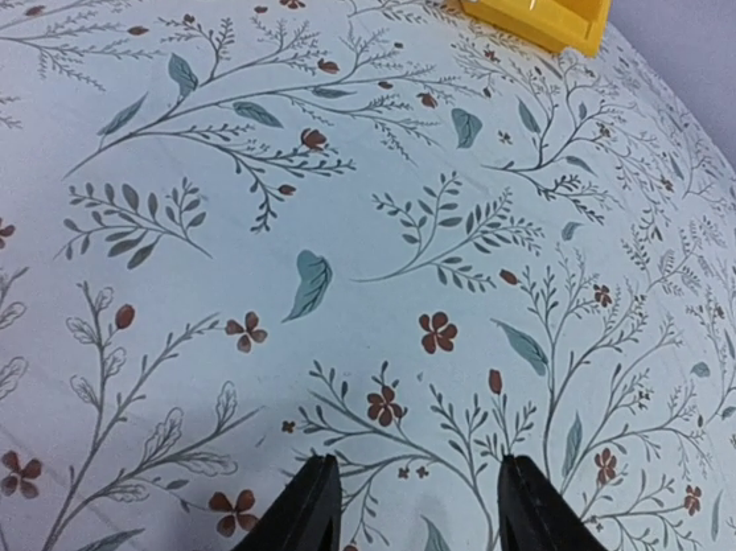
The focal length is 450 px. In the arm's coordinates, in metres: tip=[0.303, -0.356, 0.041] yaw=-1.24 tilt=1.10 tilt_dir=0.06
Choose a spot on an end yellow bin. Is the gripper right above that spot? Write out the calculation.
End yellow bin: at (564, 16)
Going straight down, the gripper lands at: (360, 483)
Offset right in the image ≈ 0.125 m
Offset up in the image ≈ 0.311 m
Image right, in the arm's axes = (cos(yaw), sin(yaw)) = (cos(-1.24), sin(-1.24)) = (0.325, -0.946)
Image up, in the arm's axes = (-sin(yaw), cos(yaw)) = (0.946, 0.325)
Move = offset right × image right + offset up × image up = 0.125 × (0.325, -0.946) + 0.311 × (0.946, 0.325) = (0.335, -0.017) m
Goal = tip + move = (0.303, -0.356) + (0.335, -0.017) = (0.638, -0.373) m
Distance to move = √(0.335² + (-0.017)²) = 0.335 m
Lined up (within 0.02 m)? 0.335 ≥ 0.02, so no
